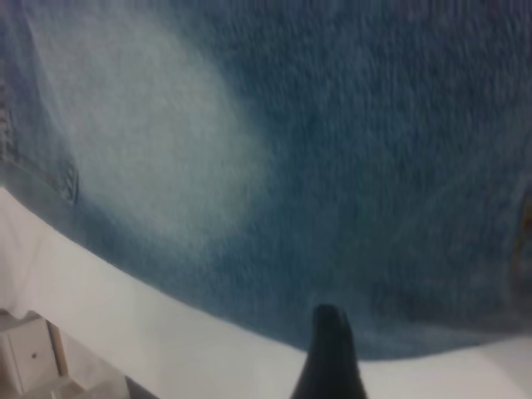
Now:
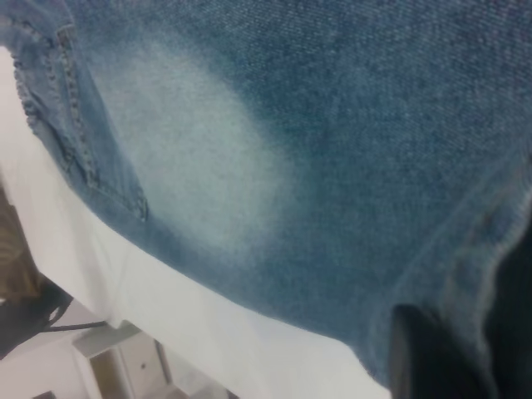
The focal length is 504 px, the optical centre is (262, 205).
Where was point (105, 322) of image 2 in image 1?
[6, 312]
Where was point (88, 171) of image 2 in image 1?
[4, 142]
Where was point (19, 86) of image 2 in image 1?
out of view
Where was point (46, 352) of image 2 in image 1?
out of view
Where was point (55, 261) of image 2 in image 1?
out of view
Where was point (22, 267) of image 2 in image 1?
out of view
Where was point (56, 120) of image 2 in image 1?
out of view
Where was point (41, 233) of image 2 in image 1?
out of view
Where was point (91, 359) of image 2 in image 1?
out of view
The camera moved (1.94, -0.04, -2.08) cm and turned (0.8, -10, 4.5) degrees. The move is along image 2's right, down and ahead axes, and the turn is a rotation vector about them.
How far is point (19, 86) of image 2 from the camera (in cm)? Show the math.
In image 1: out of view, so can't triangulate
Estimated depth ≈ 45.3 cm
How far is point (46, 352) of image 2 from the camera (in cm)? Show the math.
In image 1: out of view, so can't triangulate
Estimated depth ≈ 318.6 cm
